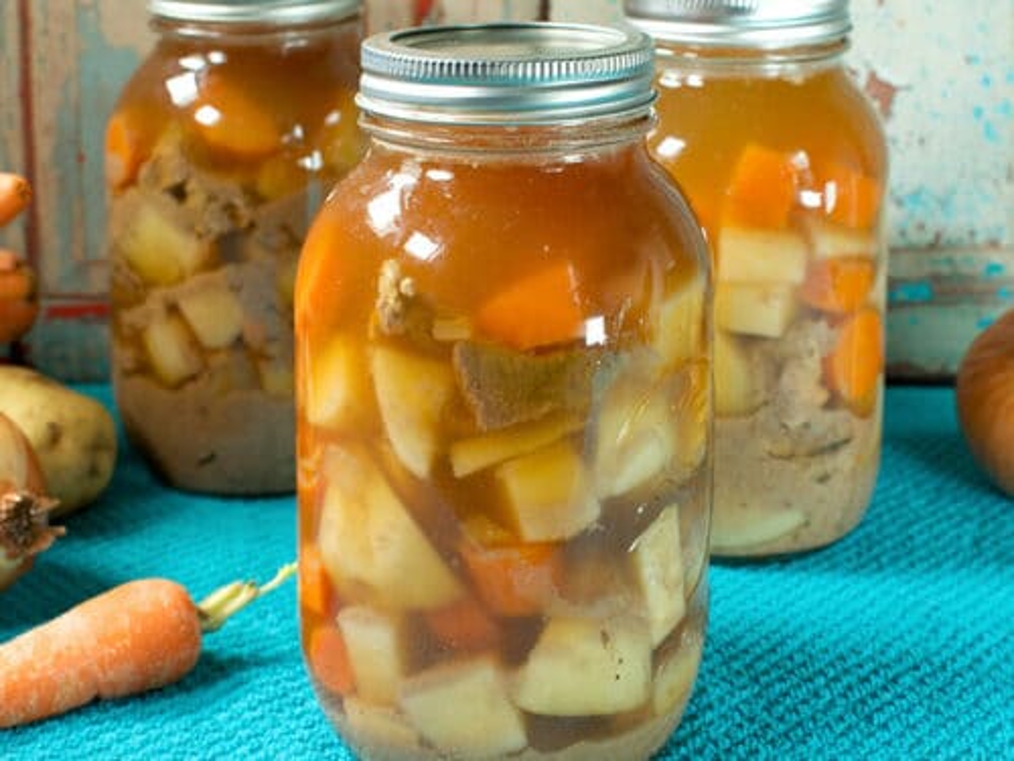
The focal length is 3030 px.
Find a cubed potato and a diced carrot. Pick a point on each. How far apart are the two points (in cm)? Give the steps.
Cubed potato: pixel (378, 540), depth ≈ 73.6 cm
Diced carrot: pixel (534, 309), depth ≈ 71.8 cm
Gap across the image ≈ 6.7 cm
Depth gap = 73.6 - 71.8 = 1.8 cm
Total distance = √(gap across the image² + depth gap²) = √(6.7² + 1.8²) = 6.9 cm
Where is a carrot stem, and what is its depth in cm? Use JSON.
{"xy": [236, 599], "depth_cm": 83.9}
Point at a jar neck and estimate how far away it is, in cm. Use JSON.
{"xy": [512, 136], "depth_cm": 72.0}
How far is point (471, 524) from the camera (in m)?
0.727
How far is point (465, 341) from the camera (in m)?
0.718
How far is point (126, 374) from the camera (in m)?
0.954
